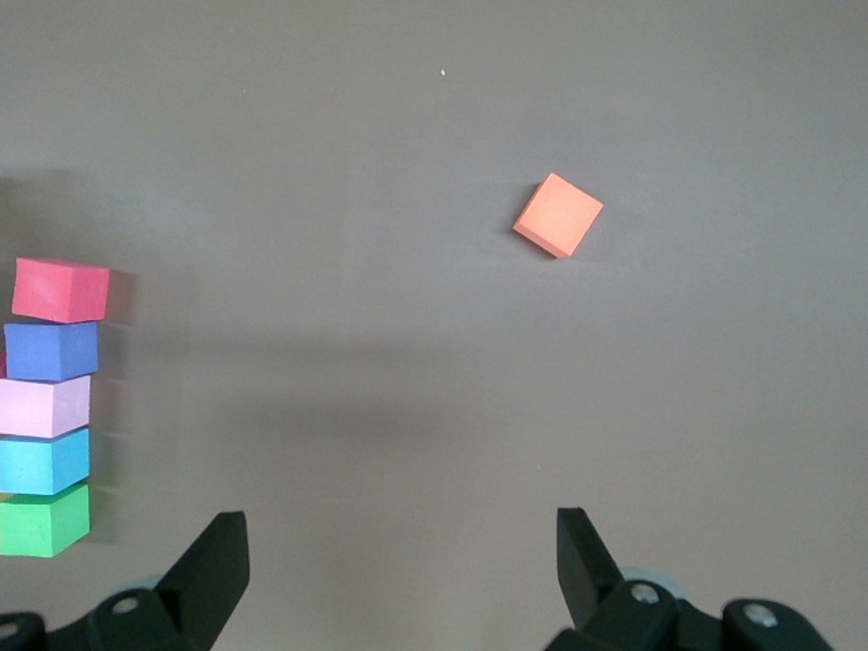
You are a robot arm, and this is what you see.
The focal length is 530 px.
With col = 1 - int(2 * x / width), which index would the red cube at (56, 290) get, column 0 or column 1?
column 1

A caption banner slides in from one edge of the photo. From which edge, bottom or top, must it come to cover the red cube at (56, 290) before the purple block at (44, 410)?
top

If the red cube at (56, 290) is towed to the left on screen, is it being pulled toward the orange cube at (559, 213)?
no

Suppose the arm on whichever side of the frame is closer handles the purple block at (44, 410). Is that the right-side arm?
no

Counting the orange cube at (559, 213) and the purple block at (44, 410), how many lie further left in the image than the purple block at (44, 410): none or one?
none

